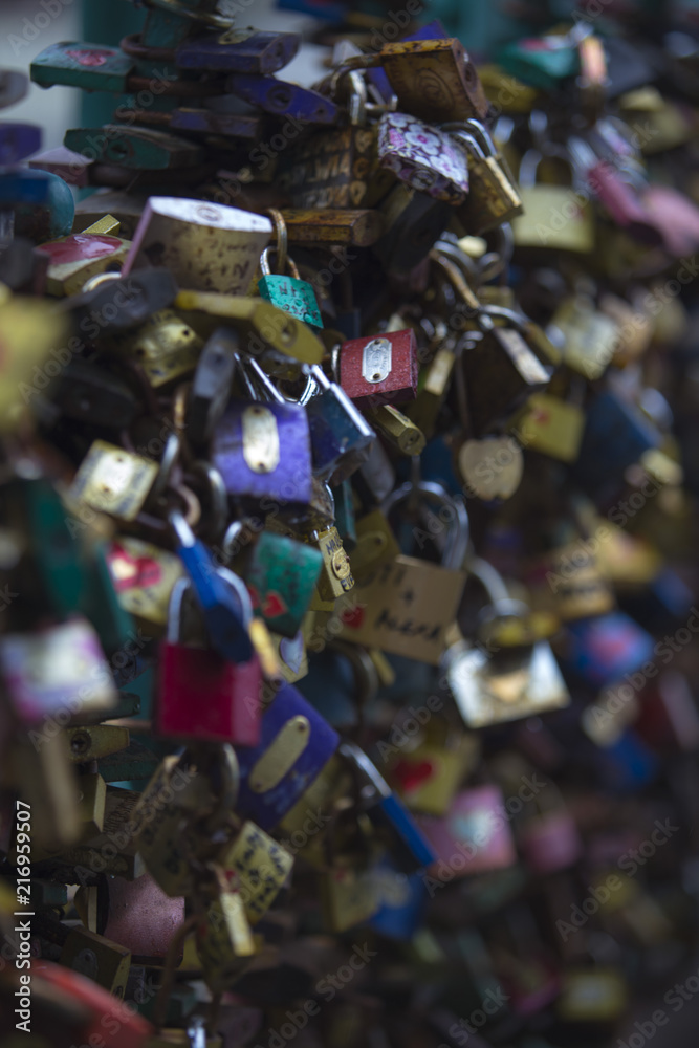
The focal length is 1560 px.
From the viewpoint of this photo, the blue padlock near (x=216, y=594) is 0.532 meters away.
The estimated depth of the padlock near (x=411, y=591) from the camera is 0.756 meters.
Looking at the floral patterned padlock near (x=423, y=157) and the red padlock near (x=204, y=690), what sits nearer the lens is the red padlock.
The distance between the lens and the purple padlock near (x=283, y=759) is 0.662 meters.
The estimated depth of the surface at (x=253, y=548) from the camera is 0.585 meters.
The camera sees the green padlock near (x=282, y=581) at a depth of 0.586 meters.
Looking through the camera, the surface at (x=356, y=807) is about 0.753 meters away.
